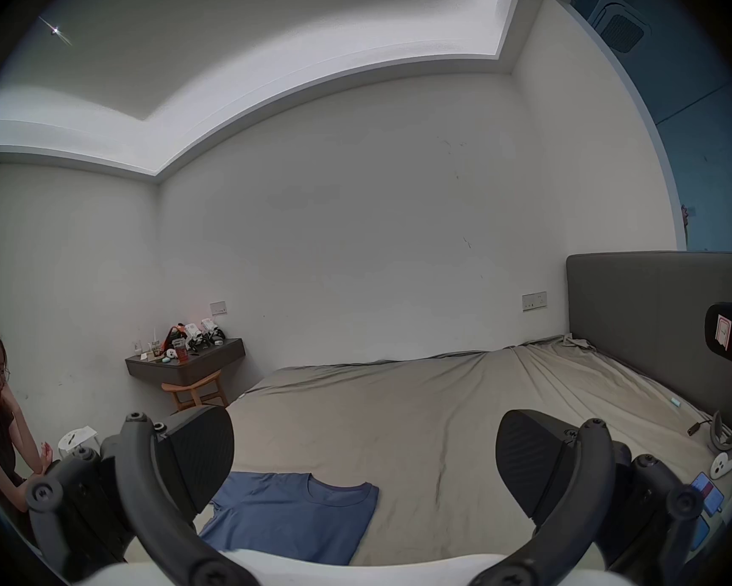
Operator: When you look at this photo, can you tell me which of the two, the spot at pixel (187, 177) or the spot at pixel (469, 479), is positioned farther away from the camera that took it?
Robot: spot at pixel (187, 177)
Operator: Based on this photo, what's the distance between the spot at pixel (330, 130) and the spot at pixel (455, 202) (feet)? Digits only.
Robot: 3.1
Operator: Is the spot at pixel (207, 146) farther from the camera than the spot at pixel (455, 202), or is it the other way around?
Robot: spot at pixel (207, 146)
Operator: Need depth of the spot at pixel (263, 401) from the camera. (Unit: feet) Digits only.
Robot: 3.6
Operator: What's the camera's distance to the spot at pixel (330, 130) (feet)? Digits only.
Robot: 4.4
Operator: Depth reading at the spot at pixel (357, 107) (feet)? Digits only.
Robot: 4.3
